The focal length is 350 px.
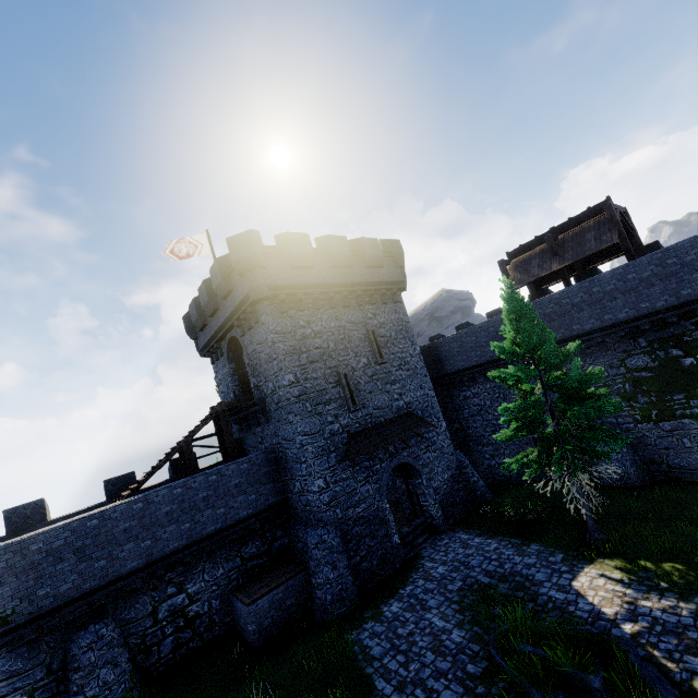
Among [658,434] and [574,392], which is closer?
[574,392]

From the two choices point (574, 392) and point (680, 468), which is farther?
point (680, 468)

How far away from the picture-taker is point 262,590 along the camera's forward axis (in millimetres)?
14680

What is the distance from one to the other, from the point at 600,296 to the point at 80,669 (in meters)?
26.3

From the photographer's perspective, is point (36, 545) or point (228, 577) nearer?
point (36, 545)

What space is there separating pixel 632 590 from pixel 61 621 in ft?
61.9

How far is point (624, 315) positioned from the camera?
17.1 m

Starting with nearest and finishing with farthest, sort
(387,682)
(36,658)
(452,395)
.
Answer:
(387,682) < (36,658) < (452,395)

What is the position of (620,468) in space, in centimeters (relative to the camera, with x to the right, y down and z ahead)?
(1366, 602, 1759)

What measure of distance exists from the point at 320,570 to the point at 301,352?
9.44 meters

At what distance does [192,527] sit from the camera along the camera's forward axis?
49.3 ft

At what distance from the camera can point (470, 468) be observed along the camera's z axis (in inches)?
837

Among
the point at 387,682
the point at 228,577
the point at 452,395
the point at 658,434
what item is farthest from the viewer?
the point at 452,395

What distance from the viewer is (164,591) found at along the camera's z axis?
1425cm

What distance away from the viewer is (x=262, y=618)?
1386 centimetres

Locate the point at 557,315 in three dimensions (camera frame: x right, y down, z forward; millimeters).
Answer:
(11576, -1844, 19344)

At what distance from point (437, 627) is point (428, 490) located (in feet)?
25.8

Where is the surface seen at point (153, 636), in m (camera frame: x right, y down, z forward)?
(-7.66, 11.25, 13.66)

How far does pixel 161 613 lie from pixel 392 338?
16.7m

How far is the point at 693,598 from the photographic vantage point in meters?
9.38

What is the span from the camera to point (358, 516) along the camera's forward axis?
53.4ft

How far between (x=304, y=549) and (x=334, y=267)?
1397 centimetres

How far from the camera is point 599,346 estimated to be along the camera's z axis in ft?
60.3
